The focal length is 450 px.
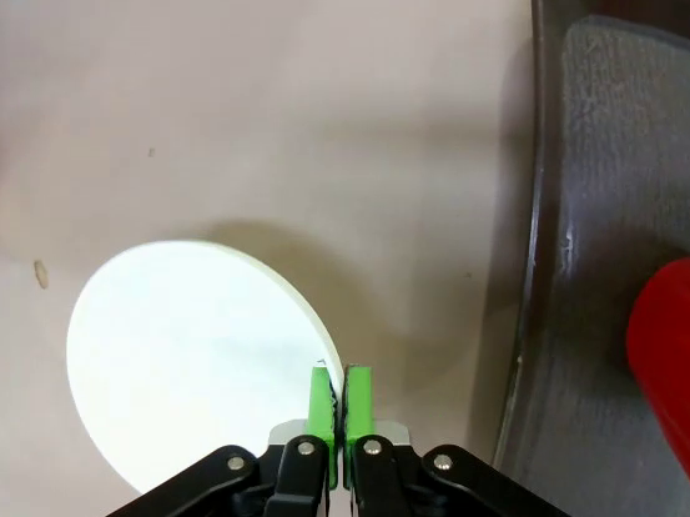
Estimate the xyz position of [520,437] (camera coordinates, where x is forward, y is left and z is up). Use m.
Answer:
(0.182, -0.079, -0.080)

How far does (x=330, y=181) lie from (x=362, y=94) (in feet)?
0.125

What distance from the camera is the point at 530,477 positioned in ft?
0.603

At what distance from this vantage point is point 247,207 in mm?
188

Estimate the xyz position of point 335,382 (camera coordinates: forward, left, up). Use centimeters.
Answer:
(13.9, 0.3, -3.9)

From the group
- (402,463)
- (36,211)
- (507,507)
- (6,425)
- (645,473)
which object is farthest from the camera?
(6,425)

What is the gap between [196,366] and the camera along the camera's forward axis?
16.1 cm

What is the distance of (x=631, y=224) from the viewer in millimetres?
163

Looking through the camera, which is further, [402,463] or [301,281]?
[301,281]

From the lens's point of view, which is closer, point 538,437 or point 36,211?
point 538,437

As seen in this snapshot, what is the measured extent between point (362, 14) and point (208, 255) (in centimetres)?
11.7

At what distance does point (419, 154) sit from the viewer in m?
0.175

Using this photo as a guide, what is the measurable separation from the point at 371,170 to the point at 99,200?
0.432 feet

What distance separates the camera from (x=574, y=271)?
0.557 feet

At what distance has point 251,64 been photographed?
0.588ft

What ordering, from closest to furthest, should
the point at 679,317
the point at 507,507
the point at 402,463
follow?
the point at 507,507 → the point at 402,463 → the point at 679,317

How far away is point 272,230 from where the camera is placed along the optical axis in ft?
0.616

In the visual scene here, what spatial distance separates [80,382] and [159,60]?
146 mm

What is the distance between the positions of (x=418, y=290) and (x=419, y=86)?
0.271 ft

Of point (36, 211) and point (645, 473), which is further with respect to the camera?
point (36, 211)

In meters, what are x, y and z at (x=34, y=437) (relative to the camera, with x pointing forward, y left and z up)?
(0.230, 0.202, -0.116)

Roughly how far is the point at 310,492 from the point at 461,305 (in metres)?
0.116

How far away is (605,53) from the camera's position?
0.155 meters
